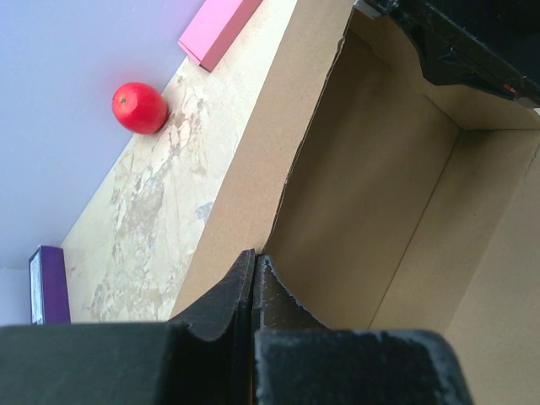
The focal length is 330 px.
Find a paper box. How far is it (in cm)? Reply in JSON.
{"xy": [386, 186], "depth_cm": 24.5}
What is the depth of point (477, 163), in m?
0.254
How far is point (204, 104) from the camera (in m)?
0.482
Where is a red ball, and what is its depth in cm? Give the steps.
Position in the image: (139, 107)
Edges: (122, 125), (156, 91)
Size in the image = sqrt((156 - 122)^2 + (125 - 91)^2) = 48 px
Actual size: about 7.3 cm
Distance from the camera = focal length * actual size / size in the image = 330 * 7.3 / 48 = 50.2 cm
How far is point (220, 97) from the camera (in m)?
0.465
